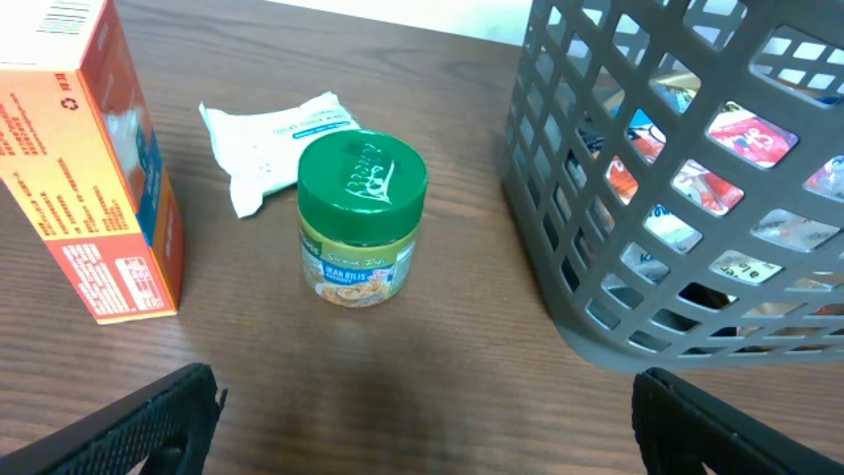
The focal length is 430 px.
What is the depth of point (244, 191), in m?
0.279
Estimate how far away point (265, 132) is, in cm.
29.4
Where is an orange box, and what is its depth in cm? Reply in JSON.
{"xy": [83, 173], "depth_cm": 16.0}
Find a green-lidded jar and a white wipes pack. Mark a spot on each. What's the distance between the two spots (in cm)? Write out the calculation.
Green-lidded jar: pixel (361, 169), depth ≈ 21.5 cm
White wipes pack: pixel (259, 143), depth ≈ 28.8 cm
Difference in the image plane ≈ 8.6 cm
Depth difference = 28.8 - 21.5 = 7.3 cm
Total distance = √(difference in the image plane² + depth difference²) = √(8.6² + 7.3²) = 11.3 cm
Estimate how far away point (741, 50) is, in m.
0.120
